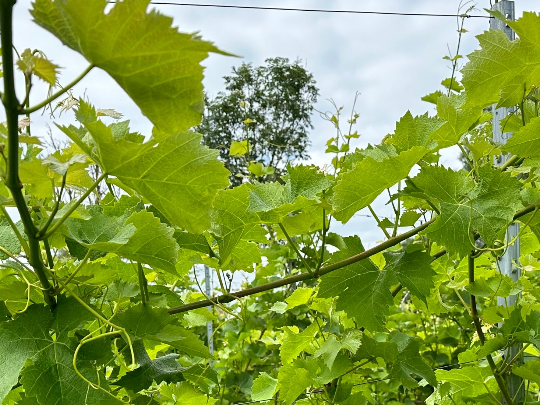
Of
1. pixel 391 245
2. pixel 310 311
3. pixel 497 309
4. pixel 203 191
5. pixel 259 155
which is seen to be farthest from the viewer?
pixel 259 155

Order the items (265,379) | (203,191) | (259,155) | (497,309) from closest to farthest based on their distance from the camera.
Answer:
(203,191) < (497,309) < (265,379) < (259,155)

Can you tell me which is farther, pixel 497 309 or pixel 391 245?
pixel 497 309

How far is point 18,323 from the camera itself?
610 mm

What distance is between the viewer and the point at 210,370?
99cm

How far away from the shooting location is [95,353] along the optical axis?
2.11 feet

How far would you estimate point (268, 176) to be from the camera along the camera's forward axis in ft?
12.8

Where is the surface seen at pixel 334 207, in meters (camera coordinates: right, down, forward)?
(0.08, 0.01, 0.73)

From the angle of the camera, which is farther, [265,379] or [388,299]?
[265,379]

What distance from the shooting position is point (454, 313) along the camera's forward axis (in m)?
1.98

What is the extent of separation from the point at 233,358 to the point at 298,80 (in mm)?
9885

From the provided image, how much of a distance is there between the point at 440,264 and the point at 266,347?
1.20 meters

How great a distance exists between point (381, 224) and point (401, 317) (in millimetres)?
1592

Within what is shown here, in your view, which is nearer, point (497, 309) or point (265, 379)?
point (497, 309)

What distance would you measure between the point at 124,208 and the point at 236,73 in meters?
11.4

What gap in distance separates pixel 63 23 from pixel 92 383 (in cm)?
38

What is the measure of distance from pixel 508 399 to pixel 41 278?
2.60ft

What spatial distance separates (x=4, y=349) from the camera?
0.59m

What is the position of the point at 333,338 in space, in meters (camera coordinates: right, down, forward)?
(0.11, 0.25, 1.03)

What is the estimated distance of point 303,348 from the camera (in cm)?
110

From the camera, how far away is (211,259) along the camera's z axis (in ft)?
2.82

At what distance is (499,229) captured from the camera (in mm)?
713

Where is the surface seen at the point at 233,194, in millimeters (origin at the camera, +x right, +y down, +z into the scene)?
(-50, -11, 773)
